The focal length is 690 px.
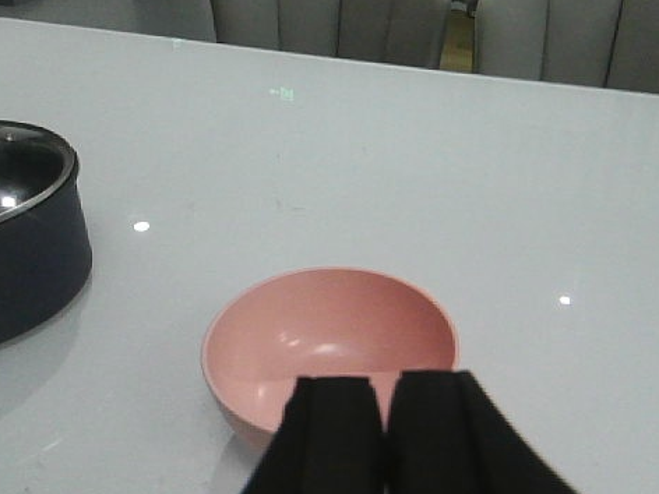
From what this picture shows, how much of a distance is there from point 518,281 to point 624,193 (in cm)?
18.0

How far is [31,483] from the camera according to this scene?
362mm

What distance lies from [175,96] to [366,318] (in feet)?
1.618

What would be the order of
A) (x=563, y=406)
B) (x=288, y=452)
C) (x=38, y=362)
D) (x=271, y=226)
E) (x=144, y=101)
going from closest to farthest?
(x=288, y=452) → (x=563, y=406) → (x=38, y=362) → (x=271, y=226) → (x=144, y=101)

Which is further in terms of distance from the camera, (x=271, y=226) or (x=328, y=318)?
(x=271, y=226)

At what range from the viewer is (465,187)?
2.027 feet

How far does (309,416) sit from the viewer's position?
0.101 m

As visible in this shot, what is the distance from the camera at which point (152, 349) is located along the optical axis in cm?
44.4

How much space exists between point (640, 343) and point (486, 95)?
437 mm

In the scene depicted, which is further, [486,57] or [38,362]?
[486,57]

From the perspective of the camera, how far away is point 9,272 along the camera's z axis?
423 millimetres

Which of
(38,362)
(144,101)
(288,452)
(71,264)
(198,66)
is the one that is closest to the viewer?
(288,452)

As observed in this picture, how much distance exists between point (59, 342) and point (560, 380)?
315 millimetres

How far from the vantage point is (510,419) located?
0.389m

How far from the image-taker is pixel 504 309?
0.471 metres

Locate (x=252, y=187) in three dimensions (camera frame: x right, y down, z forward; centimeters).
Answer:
(-7.0, -5.4, 62.3)

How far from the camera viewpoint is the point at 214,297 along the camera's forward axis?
1.603 feet

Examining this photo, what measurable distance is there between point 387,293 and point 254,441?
12.2 centimetres

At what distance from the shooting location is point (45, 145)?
19.47 inches

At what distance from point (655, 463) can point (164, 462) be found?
26.0 cm

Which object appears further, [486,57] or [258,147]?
[486,57]

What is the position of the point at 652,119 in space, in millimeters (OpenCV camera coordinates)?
(355, -140, 738)

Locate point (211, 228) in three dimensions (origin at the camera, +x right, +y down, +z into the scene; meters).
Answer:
(-0.096, -0.015, 0.565)
